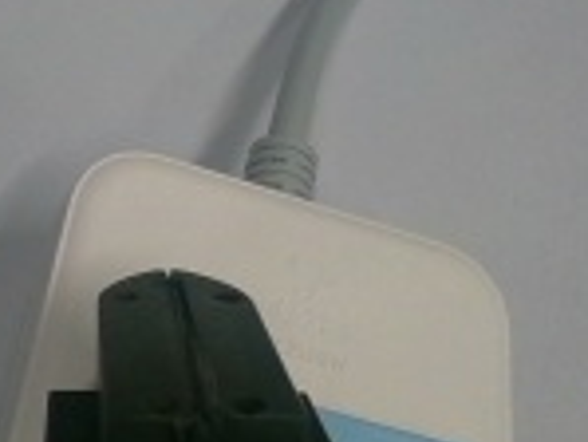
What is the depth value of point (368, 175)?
7.1 inches
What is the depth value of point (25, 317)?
5.3 inches
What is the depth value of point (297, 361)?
4.7 inches
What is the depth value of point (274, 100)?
7.1 inches
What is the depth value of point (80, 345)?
3.6 inches
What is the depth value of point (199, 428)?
3.0 inches
